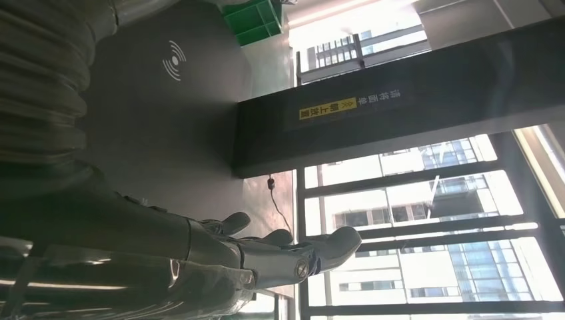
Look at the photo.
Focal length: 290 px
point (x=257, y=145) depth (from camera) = 18.5 in
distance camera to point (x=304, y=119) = 18.1 in
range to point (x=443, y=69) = 16.1 in
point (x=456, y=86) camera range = 15.4 in
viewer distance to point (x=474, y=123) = 14.3 in
